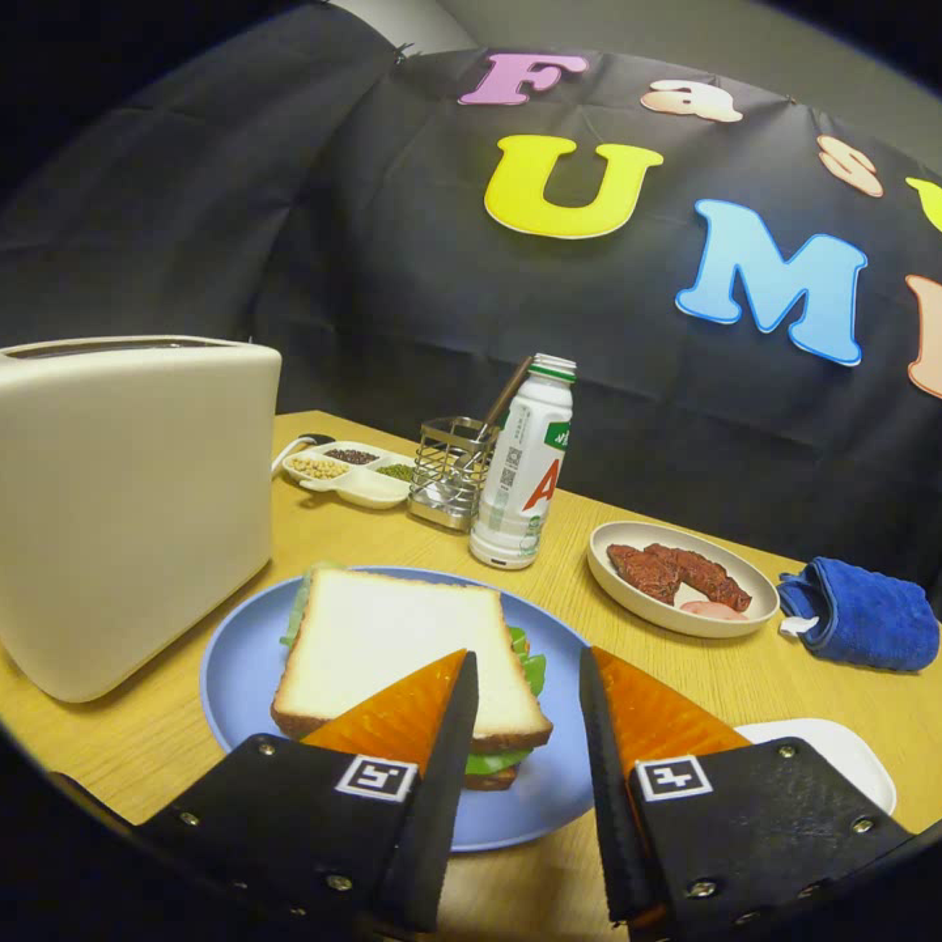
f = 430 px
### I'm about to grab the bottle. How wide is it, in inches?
2.2 inches.

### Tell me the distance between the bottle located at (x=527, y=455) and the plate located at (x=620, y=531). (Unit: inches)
7.7 inches.

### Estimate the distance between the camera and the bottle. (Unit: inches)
13.3 inches.

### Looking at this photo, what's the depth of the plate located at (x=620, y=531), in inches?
18.8 inches.

